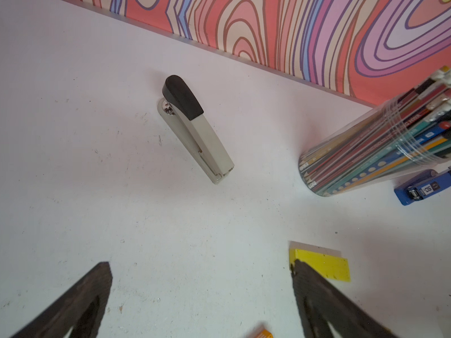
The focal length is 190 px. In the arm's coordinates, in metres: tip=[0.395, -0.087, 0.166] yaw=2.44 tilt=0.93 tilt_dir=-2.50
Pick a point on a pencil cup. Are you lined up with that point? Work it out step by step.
Pencil cup: pixel (374, 150)
Spot straight below the gripper: (165, 264)
Gap right in the picture ≈ 0.222 m
Gap up in the picture ≈ 0.111 m
Picture right, in the arm's axes = (cos(yaw), sin(yaw)) = (cos(2.44), sin(2.44)) = (-0.764, 0.645)
Picture up, in the arm's axes = (-sin(yaw), cos(yaw)) = (-0.645, -0.764)
Move = gap right × picture right + gap up × picture up = 0.222 × (-0.764, 0.645) + 0.111 × (-0.645, -0.764) = (-0.241, 0.058) m
New position = tip + move = (0.395, -0.087) + (-0.241, 0.058) = (0.154, -0.029) m
Length of the move = √((-0.241)² + 0.058²) = 0.248 m
Lined up (within 0.02 m)? 0.248 ≥ 0.02, so no
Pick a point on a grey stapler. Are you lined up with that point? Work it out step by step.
Grey stapler: pixel (179, 107)
Spot straight below the gripper: (165, 264)
Gap right in the picture ≈ -0.001 m
Gap up in the picture ≈ 0.173 m
Picture right, in the arm's axes = (cos(yaw), sin(yaw)) = (cos(2.44), sin(2.44)) = (-0.764, 0.645)
Picture up, in the arm's axes = (-sin(yaw), cos(yaw)) = (-0.645, -0.764)
Move = gap right × picture right + gap up × picture up = -0.001 × (-0.764, 0.645) + 0.173 × (-0.645, -0.764) = (-0.111, -0.133) m
New position = tip + move = (0.395, -0.087) + (-0.111, -0.133) = (0.284, -0.220) m
Length of the move = √((-0.111)² + (-0.133)²) = 0.173 m
Lined up (within 0.02 m)? 0.173 ≥ 0.02, so no
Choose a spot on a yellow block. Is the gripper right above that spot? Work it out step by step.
Yellow block: pixel (331, 266)
Spot straight below the gripper: (165, 264)
Gap right in the picture ≈ 0.226 m
Gap up in the picture ≈ -0.005 m
Picture right, in the arm's axes = (cos(yaw), sin(yaw)) = (cos(2.44), sin(2.44)) = (-0.764, 0.645)
Picture up, in the arm's axes = (-sin(yaw), cos(yaw)) = (-0.645, -0.764)
Move = gap right × picture right + gap up × picture up = 0.226 × (-0.764, 0.645) + (-0.005) × (-0.645, -0.764) = (-0.169, 0.150) m
New position = tip + move = (0.395, -0.087) + (-0.169, 0.150) = (0.226, 0.063) m
Length of the move = √((-0.169)² + 0.150²) = 0.226 m
Lined up (within 0.02 m)? 0.226 ≥ 0.02, so no
